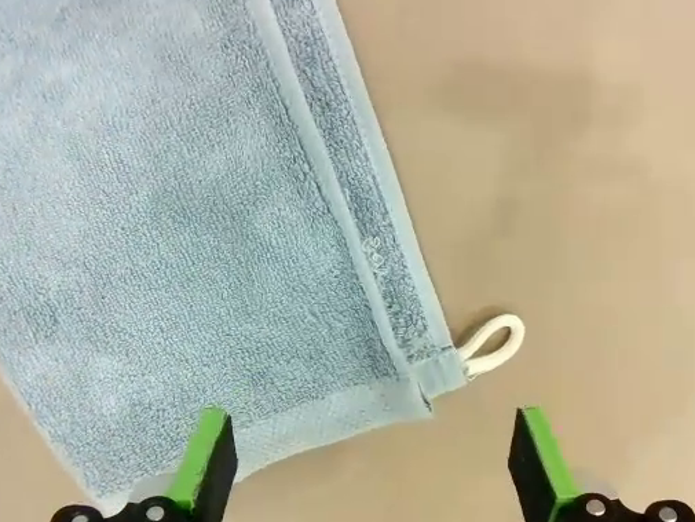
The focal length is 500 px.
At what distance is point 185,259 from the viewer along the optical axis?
17.3 centimetres

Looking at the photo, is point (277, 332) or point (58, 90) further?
point (277, 332)

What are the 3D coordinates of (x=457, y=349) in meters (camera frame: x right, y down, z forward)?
(0.045, 0.036, 0.201)

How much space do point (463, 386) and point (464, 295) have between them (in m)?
0.043

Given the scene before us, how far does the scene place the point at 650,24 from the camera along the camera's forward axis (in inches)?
6.51

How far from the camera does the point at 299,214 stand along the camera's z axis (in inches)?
6.82

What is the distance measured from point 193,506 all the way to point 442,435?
0.473 feet

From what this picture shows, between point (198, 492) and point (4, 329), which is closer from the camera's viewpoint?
point (198, 492)

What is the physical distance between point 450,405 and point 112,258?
0.498 ft

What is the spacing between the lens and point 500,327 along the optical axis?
19.8cm

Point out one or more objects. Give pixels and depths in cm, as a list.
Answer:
- towel (147, 215): 16.6 cm

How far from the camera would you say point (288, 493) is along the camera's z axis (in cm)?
21.4

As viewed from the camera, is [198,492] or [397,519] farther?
[397,519]

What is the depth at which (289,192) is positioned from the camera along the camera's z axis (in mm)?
170

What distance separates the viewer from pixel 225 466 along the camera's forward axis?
12.2 centimetres

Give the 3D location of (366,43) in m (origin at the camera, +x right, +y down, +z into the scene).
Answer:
(0.006, -0.073, 0.158)

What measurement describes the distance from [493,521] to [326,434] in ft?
0.389

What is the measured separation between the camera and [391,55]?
160 millimetres
